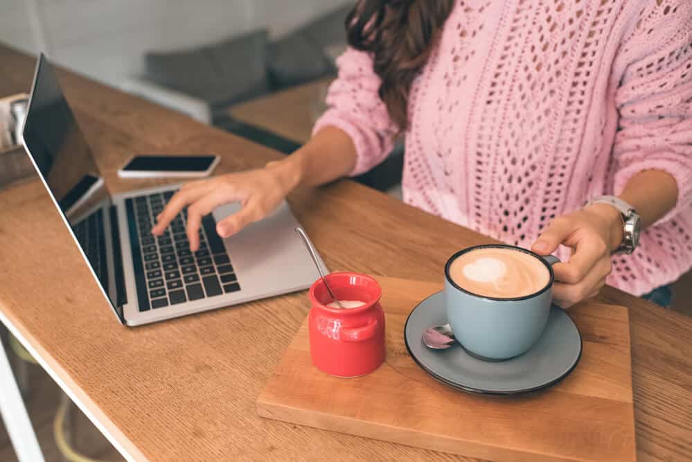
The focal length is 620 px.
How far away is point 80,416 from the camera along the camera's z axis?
1.74 m

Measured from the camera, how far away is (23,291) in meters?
0.83

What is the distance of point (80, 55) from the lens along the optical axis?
2.93 metres

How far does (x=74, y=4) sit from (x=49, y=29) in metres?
0.16

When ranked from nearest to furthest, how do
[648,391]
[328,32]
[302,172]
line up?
1. [648,391]
2. [302,172]
3. [328,32]

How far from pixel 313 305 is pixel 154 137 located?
2.72 feet

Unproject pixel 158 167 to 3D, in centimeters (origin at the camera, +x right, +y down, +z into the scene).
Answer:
(-35, -12, 115)

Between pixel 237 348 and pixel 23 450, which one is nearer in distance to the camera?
pixel 237 348

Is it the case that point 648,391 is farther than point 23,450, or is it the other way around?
point 23,450

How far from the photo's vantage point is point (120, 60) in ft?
10.2

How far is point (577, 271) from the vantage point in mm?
663

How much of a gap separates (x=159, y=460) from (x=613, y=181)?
83 centimetres

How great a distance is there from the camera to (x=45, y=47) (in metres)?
2.79

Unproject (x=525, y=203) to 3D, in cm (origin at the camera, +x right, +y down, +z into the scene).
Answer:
(31, -5, 105)

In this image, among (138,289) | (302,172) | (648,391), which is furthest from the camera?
(302,172)

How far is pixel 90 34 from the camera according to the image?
9.62 ft

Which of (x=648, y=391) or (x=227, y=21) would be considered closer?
(x=648, y=391)

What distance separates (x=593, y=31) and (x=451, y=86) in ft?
0.77

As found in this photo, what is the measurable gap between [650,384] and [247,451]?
16.0 inches

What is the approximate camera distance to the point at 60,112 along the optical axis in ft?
3.05

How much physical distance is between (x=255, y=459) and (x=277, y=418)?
5 cm

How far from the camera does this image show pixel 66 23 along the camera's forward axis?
2822 mm

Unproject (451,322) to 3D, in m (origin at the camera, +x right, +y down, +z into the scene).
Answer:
(0.10, 0.09, 0.61)
